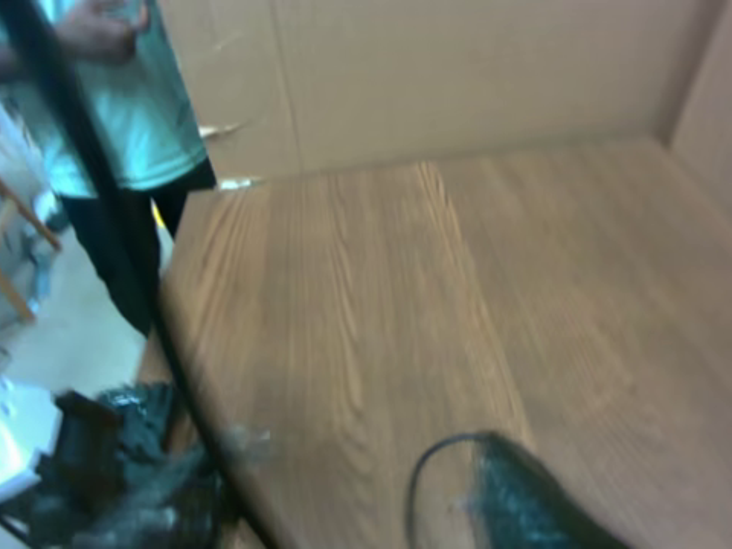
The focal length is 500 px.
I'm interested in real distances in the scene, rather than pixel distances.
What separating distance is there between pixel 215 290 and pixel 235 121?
0.987ft

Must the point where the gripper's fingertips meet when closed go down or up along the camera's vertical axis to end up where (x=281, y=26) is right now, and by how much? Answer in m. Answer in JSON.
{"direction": "up", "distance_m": 0.394}

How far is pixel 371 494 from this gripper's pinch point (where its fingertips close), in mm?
402

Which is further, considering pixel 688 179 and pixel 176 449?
pixel 688 179

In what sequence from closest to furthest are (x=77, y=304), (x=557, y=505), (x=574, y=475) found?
(x=557, y=505), (x=574, y=475), (x=77, y=304)

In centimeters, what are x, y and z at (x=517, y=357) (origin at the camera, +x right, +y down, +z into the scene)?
(17.0, 9.3, 55.3)

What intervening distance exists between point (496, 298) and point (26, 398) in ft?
1.613

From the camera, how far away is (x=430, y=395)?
530 mm

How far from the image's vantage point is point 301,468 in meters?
0.484

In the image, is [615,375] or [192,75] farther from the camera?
[192,75]

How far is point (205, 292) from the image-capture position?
2.229 feet

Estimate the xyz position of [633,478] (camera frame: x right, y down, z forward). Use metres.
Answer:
(0.244, 0.185, 0.448)

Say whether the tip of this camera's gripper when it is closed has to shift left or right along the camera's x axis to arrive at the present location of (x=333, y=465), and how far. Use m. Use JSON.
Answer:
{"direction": "left", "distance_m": 0.031}

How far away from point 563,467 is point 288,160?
2.089 ft

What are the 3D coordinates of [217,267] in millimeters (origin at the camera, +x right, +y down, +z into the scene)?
(-215, -10, 715)

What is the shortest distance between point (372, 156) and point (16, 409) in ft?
2.181

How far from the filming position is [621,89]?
81.2cm

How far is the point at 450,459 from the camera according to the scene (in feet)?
1.562

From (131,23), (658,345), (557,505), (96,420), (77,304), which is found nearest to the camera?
(557,505)

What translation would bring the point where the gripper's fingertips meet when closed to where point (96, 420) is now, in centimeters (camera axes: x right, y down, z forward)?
(-20.4, 7.7, 27.9)

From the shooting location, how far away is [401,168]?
0.858 m

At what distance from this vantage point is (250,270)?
27.64 inches

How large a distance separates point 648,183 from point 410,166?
0.376 m

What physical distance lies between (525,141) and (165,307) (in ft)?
2.128

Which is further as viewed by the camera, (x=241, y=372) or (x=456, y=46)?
(x=456, y=46)

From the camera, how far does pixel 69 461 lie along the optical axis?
0.336m

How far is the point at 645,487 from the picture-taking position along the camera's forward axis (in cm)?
44.1
